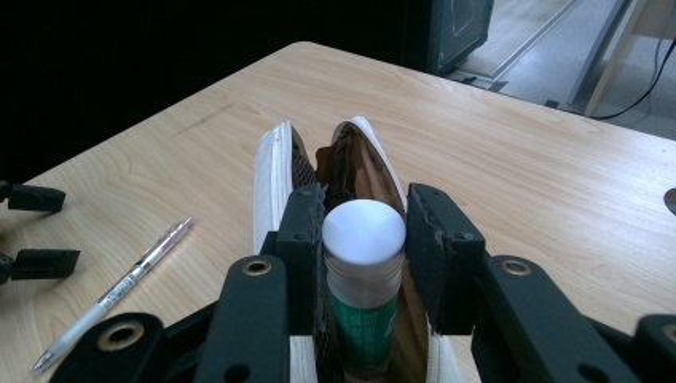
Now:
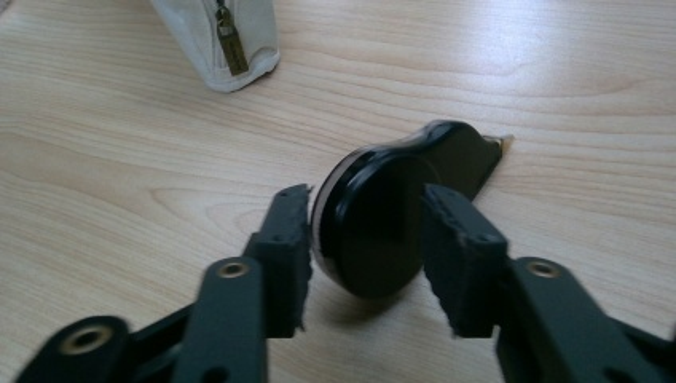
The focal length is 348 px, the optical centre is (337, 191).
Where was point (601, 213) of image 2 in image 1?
out of view
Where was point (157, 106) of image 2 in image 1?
out of view
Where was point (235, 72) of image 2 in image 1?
out of view
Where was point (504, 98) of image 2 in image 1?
out of view
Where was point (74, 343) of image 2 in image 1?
on the gripper
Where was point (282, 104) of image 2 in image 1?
out of view
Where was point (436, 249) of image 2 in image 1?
on the gripper
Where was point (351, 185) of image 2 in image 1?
moved
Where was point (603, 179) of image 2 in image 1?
out of view
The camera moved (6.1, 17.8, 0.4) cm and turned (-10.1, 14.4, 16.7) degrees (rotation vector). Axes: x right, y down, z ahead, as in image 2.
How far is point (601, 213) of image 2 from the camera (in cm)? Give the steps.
Same point in image 1: out of view, so can't triangulate
Estimated depth: about 13.4 cm
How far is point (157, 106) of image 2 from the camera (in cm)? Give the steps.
Same point in image 1: out of view, so can't triangulate
Estimated depth: about 19.2 cm
